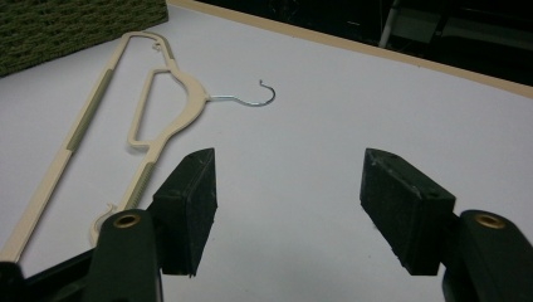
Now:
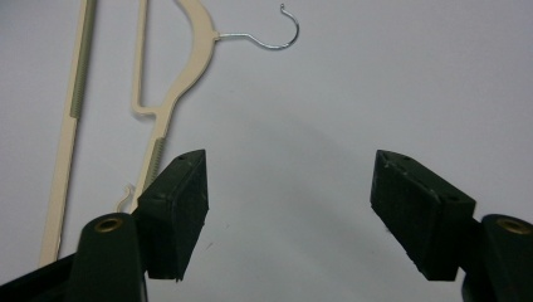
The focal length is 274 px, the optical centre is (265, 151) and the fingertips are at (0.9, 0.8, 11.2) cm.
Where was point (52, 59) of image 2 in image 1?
[61, 112]
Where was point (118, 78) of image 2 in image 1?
[118, 124]
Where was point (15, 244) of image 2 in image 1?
out of view
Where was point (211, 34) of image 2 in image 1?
[203, 95]
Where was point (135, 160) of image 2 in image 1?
[122, 182]
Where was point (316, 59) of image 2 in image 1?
[290, 111]
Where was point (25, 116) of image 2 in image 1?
[22, 150]
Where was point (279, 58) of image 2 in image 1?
[260, 111]
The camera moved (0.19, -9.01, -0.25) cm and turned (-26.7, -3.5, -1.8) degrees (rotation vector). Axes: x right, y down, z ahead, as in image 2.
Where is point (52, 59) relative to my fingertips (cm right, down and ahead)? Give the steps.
Match in image 1: (61, 112)
Lens distortion: small
Corrected for the turn = (61, 112) rotated by (26.7, 3.5, 1.8) degrees = (52, -41)
Shift in y = -41 - 59 = -100 px
Pixels from centre = -41 - 151 = -192 px
Depth = (focal length * move down - pixels from centre * move ahead) / shift = (274 * (-9.01) - (-192) * (-0.25)) / (-100) = (-2468.74 - 48) / (-100) = -2516.74 / (-100) = 25.2 cm
Right of the camera ~ -19.9 cm
Down from the camera ~ -8.5 cm
Offset = (right, down, depth) - fingertips = (-19.9, -8.5, 25.2) - (0.9, 0.8, 11.2) = (-20.8, -9.3, 14.0) cm
Between the fingers? no
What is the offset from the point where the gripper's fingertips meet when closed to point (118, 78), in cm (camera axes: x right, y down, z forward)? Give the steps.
Match in image 1: (118, 124)
Lens distortion: small
Corrected for the turn = (118, 124) rotated by (26.7, 3.5, 1.8) degrees = (119, -24)
Shift in y = -24 - 78 = -102 px
Pixels from centre = -24 - 151 = -175 px
Depth = (focal length * move down - pixels from centre * move ahead) / shift = (274 * (-9.01) - (-175) * (-0.25)) / (-102) = (-2468.74 - 43.75) / (-102) = -2512.49 / (-102) = 24.6 cm
Right of the camera = (x - centre x) * depth / focal length = (118 - 265) * 24.6 / 274 = -13.2 cm
Down from the camera = (y - centre y) * depth / focal length = (78 - 151) * 24.6 / 274 = -6.6 cm
Offset = (right, down, depth) - fingertips = (-13.2, -6.6, 24.6) - (0.9, 0.8, 11.2) = (-14.1, -7.4, 13.4) cm
Between the fingers? no
